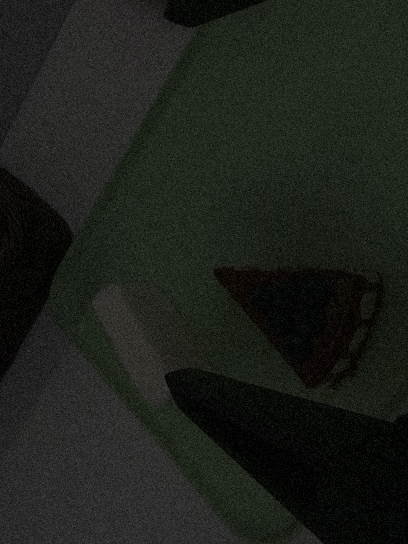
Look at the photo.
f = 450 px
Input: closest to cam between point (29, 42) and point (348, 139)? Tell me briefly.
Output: That's point (348, 139).
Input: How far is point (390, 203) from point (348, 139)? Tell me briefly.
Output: Estimated: 0.049 metres.
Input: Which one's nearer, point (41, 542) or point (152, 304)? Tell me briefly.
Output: Point (152, 304) is the nearer one.
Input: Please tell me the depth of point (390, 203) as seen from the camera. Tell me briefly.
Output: Close to 0.271 metres.
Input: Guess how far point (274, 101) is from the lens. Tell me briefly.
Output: Maybe 0.309 metres.
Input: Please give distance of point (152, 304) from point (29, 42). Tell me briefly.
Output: It comes to 0.292 metres.
